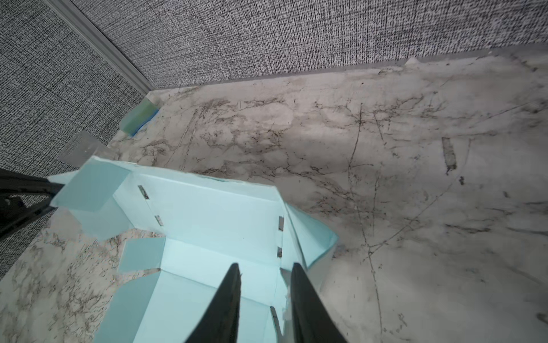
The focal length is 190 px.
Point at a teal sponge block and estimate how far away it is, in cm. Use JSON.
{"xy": [143, 112], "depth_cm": 55.5}
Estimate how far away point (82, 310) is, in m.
0.31
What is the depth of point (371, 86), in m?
0.30
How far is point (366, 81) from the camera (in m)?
0.31
